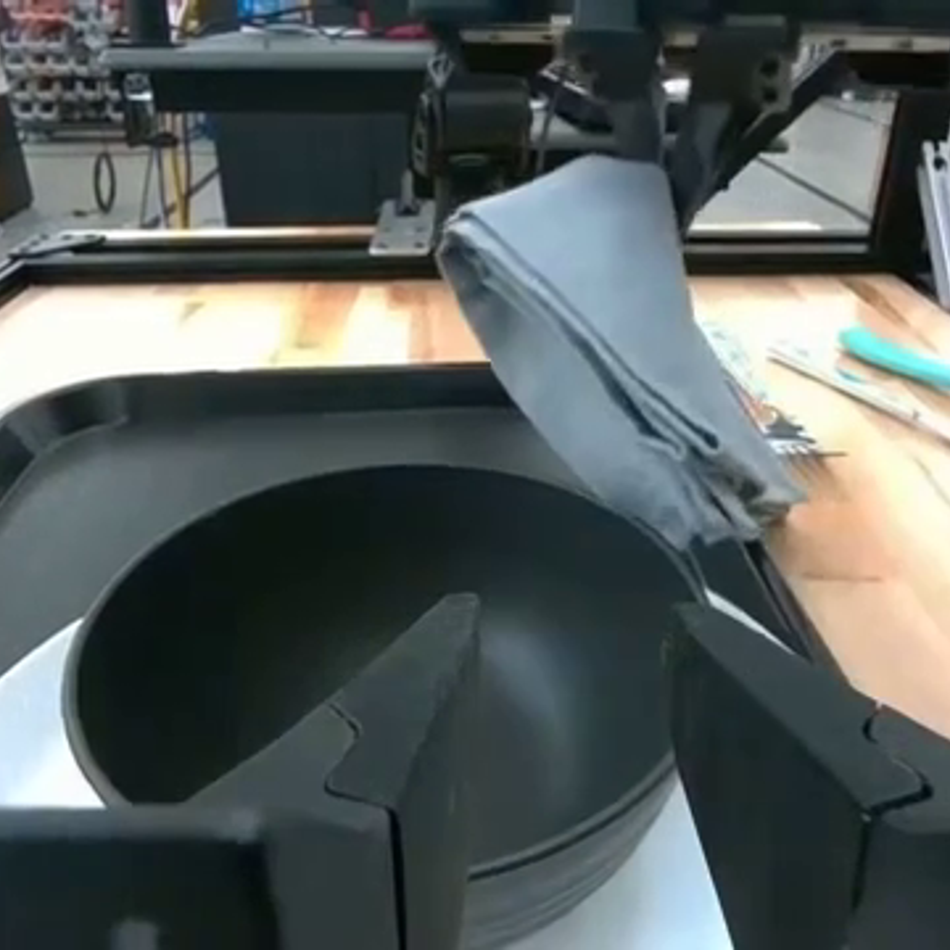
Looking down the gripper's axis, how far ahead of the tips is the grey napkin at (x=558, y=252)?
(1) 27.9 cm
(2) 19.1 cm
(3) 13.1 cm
(2)
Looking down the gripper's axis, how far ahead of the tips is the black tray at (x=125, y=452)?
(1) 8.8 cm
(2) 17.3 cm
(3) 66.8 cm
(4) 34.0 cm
(4)
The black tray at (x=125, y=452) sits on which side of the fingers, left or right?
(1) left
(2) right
(1)
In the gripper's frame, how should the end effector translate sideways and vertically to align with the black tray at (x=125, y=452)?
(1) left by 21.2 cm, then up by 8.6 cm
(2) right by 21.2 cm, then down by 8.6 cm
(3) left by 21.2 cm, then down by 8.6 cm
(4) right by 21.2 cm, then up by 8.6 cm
(3)
